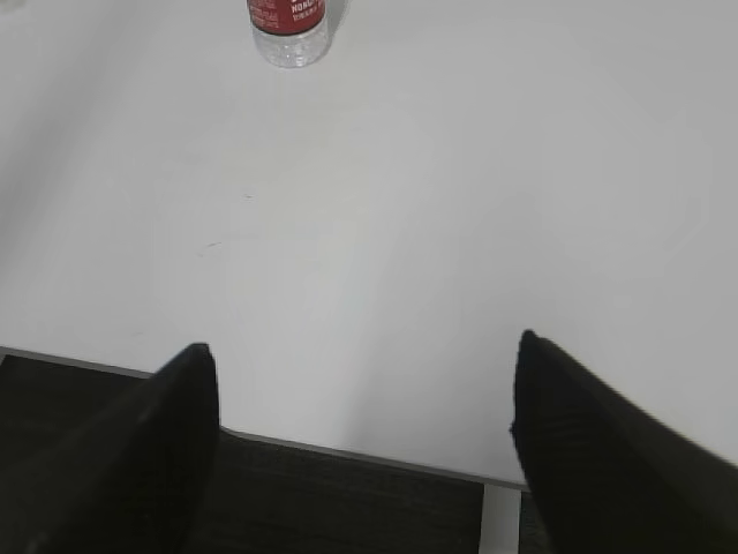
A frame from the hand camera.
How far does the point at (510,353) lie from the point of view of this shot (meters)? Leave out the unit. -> 0.34
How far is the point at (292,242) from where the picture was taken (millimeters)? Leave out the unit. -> 386
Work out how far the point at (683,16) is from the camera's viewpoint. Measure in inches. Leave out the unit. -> 20
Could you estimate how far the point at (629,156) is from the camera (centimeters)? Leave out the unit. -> 43
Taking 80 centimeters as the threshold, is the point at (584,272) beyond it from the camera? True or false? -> false
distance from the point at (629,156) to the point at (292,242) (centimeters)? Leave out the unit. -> 26
